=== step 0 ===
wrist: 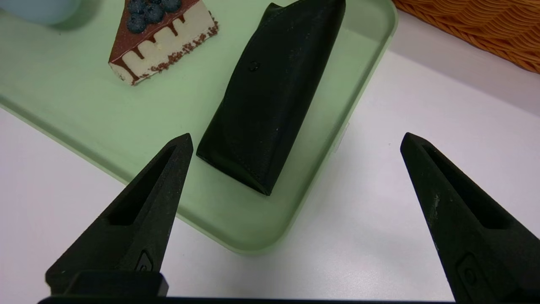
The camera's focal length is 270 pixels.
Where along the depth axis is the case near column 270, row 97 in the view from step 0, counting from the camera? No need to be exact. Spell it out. eight inches
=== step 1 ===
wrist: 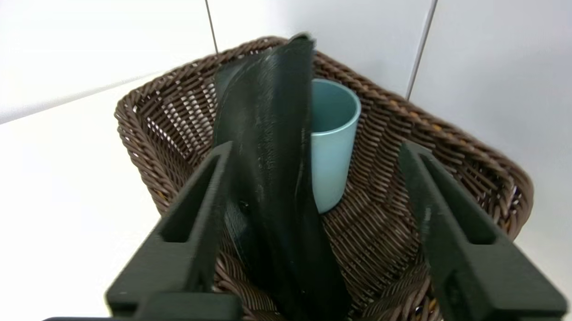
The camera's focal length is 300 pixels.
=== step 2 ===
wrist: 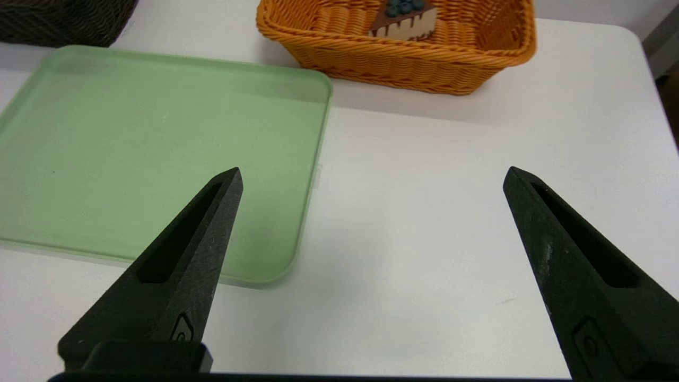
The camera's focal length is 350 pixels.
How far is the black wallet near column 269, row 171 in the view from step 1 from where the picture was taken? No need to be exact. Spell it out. six inches
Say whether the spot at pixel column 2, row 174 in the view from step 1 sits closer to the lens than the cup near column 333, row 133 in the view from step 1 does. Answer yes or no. no
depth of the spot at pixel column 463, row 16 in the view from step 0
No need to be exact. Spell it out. nine inches
